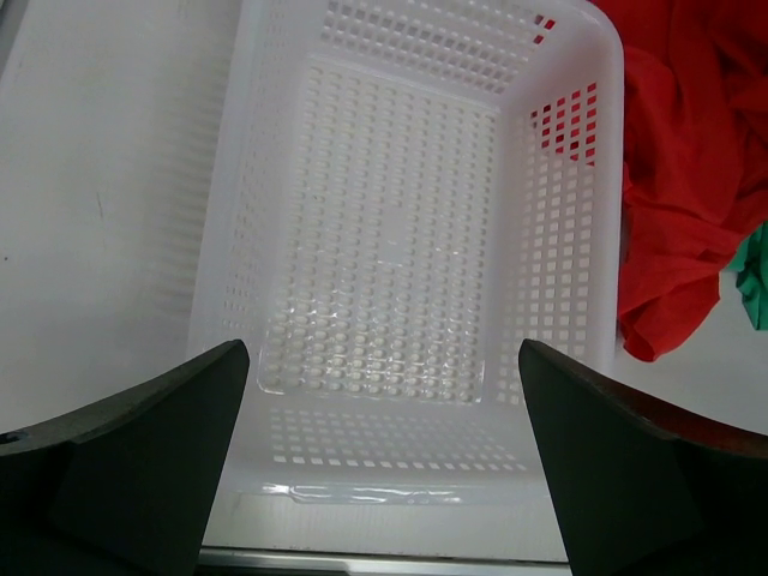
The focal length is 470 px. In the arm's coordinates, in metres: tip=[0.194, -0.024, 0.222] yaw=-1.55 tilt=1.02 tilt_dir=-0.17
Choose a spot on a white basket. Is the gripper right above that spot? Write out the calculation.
White basket: pixel (412, 219)
Spot straight below the gripper: (303, 348)
Offset right in the picture ≈ 0.087 m
Offset up in the picture ≈ 0.105 m
Picture right, in the arm's axes = (cos(yaw), sin(yaw)) = (cos(-1.55), sin(-1.55)) = (0.021, -1.000)
Picture up, in the arm's axes = (-sin(yaw), cos(yaw)) = (1.000, 0.021)
Move = offset right · picture right + offset up · picture up = 0.087 · (0.021, -1.000) + 0.105 · (1.000, 0.021) = (0.107, -0.085) m
Goal = tip + move = (0.194, -0.024) + (0.107, -0.085) = (0.301, -0.109) m
Distance to move = √(0.107² + (-0.085)²) = 0.137 m
Lined up (within 0.02 m)? 0.137 ≥ 0.02, so no
